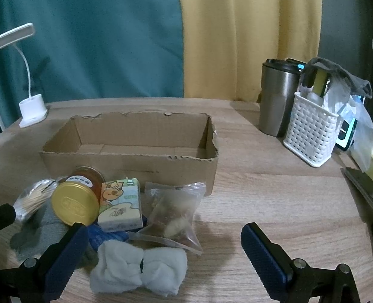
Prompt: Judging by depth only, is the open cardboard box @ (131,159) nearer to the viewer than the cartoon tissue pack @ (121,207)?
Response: no

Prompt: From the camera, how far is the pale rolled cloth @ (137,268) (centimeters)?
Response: 13.6 centimeters

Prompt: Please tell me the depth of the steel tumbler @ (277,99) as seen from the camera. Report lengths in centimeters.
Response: 34.1 centimeters

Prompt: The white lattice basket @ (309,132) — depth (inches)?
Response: 11.4 inches

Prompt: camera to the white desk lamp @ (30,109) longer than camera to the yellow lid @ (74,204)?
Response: yes

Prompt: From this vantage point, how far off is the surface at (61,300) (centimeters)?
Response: 11.2 centimeters

